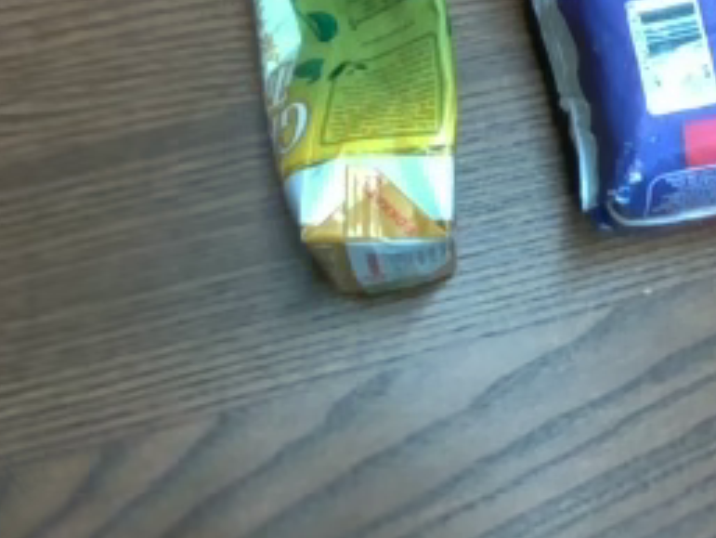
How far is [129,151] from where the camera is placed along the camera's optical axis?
0.946 ft

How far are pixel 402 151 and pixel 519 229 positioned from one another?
0.223 feet

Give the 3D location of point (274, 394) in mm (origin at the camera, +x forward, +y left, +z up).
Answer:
(270, 23, -36)

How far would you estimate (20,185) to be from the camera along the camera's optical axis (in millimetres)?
287

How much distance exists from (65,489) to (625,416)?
161 millimetres

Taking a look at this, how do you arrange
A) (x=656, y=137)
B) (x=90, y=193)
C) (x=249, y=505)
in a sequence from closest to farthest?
(x=656, y=137), (x=249, y=505), (x=90, y=193)

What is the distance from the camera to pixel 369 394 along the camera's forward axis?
269mm

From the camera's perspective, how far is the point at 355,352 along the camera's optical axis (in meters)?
0.272

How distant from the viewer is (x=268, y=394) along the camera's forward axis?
270mm

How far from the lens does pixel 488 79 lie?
0.288 metres

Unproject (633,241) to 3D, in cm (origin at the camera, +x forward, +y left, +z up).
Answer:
(27.4, -8.6, 0.9)

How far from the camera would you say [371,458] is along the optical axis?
26.5 centimetres

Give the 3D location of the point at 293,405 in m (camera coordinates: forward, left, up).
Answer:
(0.270, 0.018, -0.039)

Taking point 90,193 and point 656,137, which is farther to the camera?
point 90,193

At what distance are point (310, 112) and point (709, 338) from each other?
0.448 feet

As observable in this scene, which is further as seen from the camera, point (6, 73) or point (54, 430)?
point (6, 73)

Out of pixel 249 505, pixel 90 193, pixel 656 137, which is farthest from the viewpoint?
pixel 90 193

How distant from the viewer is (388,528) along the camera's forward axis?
261 mm

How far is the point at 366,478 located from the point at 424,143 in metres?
0.100

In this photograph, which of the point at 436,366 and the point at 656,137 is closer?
the point at 656,137

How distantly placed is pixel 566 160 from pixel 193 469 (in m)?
0.145

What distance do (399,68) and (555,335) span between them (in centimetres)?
9.4

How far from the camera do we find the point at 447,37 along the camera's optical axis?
0.747 ft
